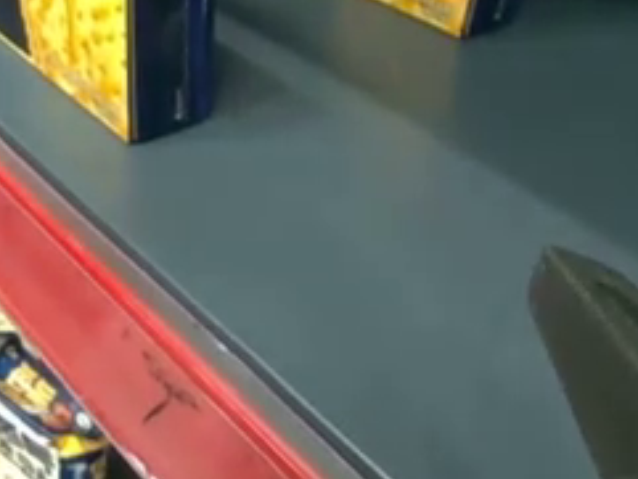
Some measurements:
Question: How far does the grey shelf at (496,371) lie from the point of view of this shot?
A. 18.9 centimeters
B. 6.8 centimeters
C. 31.4 centimeters
D. 11.3 centimeters
Answer: A. 18.9 centimeters

Question: From this vantage point, how far off is point (387,258)?
A. 21.3 centimeters
B. 10.3 centimeters
Answer: A. 21.3 centimeters

Question: How far is point (514,189) away from the grey shelf at (496,371)?
A. 12.0 centimeters
B. 6.8 centimeters
Answer: B. 6.8 centimeters

Question: I need the actual distance from point (387,258) to point (258,228), not the on-screen one.
A. 6.6 centimeters
B. 28.7 centimeters
C. 3.2 centimeters
D. 13.7 centimeters
Answer: C. 3.2 centimeters

Question: how far away is point (525,234) from point (268,144)
A. 22.3 centimeters
B. 7.0 centimeters
C. 12.5 centimeters
Answer: B. 7.0 centimeters

